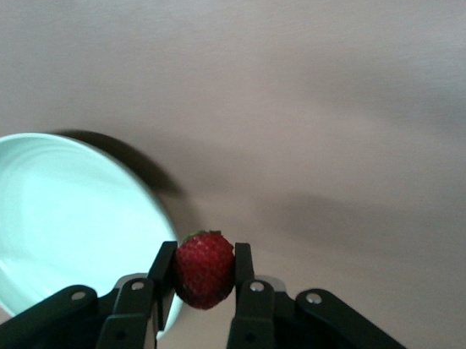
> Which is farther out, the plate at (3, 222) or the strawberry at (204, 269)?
plate
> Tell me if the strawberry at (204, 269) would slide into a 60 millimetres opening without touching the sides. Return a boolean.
True
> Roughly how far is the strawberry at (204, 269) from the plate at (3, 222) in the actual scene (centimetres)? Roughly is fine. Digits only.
24
